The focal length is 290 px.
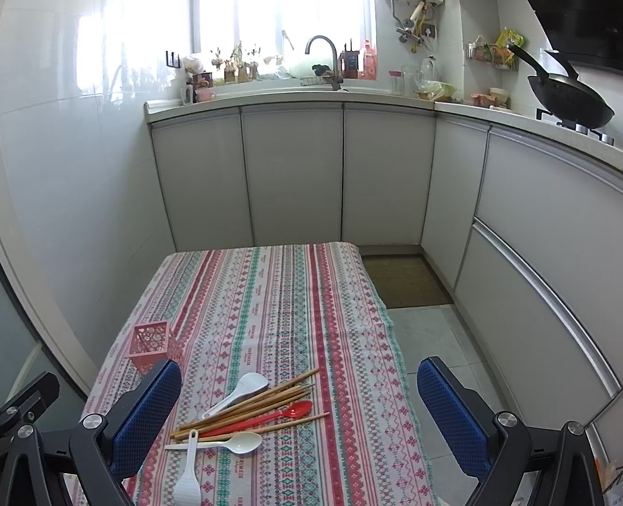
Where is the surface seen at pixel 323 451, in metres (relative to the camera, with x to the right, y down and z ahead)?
(0.021, 0.291, 0.348)

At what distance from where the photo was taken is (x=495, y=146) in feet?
2.286

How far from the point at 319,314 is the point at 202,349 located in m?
0.261

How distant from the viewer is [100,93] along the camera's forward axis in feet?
2.055

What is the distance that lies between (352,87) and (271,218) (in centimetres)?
95.0

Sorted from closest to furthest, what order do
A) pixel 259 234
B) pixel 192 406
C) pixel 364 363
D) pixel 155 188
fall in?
pixel 192 406 < pixel 364 363 < pixel 155 188 < pixel 259 234

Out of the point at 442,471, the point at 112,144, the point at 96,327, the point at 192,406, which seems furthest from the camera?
the point at 112,144

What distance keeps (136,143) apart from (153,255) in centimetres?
47.8

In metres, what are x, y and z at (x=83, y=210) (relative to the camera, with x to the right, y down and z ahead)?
(-0.655, -0.143, 0.625)

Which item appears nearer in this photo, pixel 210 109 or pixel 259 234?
pixel 210 109

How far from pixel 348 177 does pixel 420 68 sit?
88.9cm

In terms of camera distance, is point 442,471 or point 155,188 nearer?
point 442,471

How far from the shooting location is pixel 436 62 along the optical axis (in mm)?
1282

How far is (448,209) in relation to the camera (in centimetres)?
105.5

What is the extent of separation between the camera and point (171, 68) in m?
1.111

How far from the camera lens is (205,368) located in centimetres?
47.4

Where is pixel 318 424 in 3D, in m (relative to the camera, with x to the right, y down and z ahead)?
(0.013, 0.267, 0.388)

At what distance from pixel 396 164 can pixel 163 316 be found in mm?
1055

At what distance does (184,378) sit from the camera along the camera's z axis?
0.451 meters

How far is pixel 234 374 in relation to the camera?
1.533 feet

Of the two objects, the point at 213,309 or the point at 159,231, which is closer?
the point at 213,309

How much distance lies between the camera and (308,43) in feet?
3.661

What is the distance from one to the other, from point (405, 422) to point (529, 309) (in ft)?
1.625
